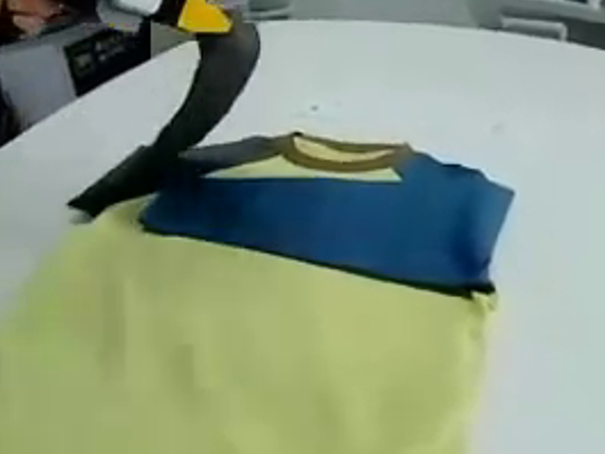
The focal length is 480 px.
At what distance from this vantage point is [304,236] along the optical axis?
366 millimetres

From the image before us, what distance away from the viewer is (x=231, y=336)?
0.293 metres

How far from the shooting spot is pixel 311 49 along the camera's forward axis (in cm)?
87.2

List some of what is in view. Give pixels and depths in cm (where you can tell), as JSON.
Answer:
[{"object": "dark sleeve", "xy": [170, 133]}, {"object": "garment", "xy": [259, 382], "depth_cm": 26.2}]

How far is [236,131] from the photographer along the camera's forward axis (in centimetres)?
56.4

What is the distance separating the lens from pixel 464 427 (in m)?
0.224

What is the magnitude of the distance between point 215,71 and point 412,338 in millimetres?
230

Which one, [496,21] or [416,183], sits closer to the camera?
[416,183]

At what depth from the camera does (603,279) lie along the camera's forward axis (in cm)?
30.4

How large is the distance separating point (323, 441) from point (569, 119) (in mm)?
524

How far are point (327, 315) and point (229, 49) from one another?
199mm

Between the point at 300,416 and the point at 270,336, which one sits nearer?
the point at 300,416

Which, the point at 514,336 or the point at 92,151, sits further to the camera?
the point at 92,151

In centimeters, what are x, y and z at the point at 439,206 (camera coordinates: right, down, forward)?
(11.2, -1.8, 38.3)

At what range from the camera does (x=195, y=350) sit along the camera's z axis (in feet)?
0.934

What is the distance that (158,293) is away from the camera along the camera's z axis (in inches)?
13.07

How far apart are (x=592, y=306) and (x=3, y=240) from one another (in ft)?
1.714

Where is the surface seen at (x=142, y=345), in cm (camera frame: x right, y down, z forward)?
(-10.3, 7.5, 29.1)
